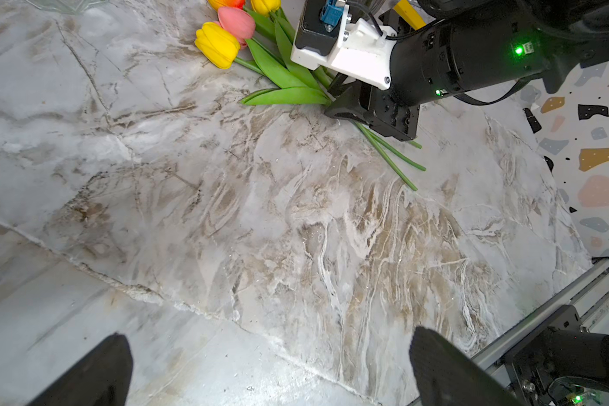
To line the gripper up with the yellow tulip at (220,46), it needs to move 5.1 centimeters left.
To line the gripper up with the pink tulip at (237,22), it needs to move 3.5 centimeters left.
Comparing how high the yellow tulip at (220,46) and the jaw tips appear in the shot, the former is higher.
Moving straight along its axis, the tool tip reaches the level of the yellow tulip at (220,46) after 25.4 centimeters.
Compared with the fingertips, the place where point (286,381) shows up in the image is lower.
